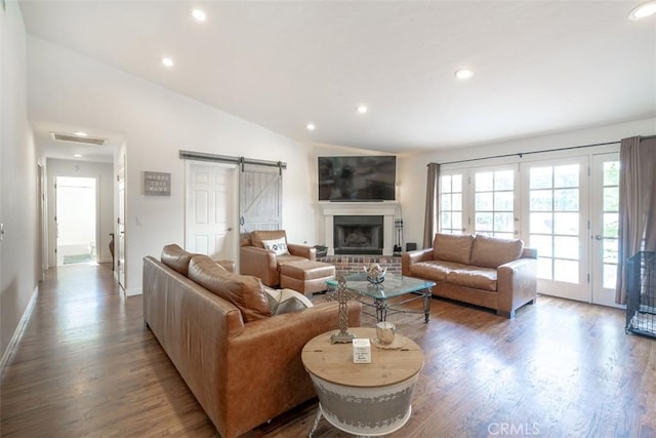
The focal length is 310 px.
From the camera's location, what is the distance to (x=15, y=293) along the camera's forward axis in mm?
2928

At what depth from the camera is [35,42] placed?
3.52 m

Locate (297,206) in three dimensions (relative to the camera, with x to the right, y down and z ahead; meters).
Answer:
(-0.61, -0.25, 6.21)

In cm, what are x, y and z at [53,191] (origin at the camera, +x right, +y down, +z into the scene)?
(-596, -60, 666)

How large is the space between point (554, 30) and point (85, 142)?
5830mm

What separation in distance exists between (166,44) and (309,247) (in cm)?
327

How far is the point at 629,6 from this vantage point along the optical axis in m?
2.01

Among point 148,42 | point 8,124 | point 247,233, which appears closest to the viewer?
point 8,124

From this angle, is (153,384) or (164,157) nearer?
(153,384)

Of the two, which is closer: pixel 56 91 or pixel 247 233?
pixel 56 91

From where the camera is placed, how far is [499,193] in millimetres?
4852

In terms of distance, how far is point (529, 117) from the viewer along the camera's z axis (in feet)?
12.4

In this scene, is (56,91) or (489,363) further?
(56,91)

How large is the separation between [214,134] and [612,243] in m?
5.82

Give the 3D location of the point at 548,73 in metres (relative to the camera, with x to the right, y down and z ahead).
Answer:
(2.03, -1.34, 2.81)

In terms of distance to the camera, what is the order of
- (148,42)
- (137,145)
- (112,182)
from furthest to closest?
1. (112,182)
2. (137,145)
3. (148,42)

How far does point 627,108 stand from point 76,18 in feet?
19.3

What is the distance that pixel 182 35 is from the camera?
308cm

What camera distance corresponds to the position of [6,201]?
8.50 ft

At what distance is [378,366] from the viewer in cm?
150

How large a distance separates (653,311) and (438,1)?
4.16m

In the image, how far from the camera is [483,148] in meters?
5.03

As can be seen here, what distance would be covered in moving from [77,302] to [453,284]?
4923 millimetres
